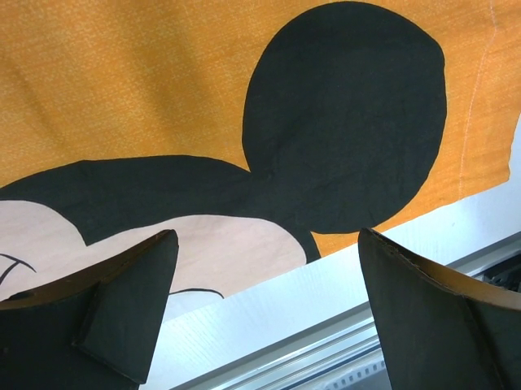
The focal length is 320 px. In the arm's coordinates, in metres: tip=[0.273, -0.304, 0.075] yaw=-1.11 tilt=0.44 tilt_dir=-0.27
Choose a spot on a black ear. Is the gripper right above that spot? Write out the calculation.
Black ear: pixel (346, 106)
Where the gripper would land: (240, 182)
Error right in the picture ≈ 0.066 m
Error up in the picture ≈ 0.042 m
Picture right, in the arm's axes = (cos(yaw), sin(yaw)) = (cos(-1.11), sin(-1.11)) = (0.445, -0.896)
Picture up, in the arm's axes = (-sin(yaw), cos(yaw)) = (0.896, 0.445)
Move = error right × picture right + error up × picture up = 0.066 × (0.445, -0.896) + 0.042 × (0.896, 0.445) = (0.067, -0.040) m
Target = tip + move = (0.273, -0.304) + (0.067, -0.040) = (0.340, -0.344) m
Distance to move = √(0.067² + (-0.040)²) = 0.078 m
Lined up (within 0.02 m)? 0.078 ≥ 0.02, so no
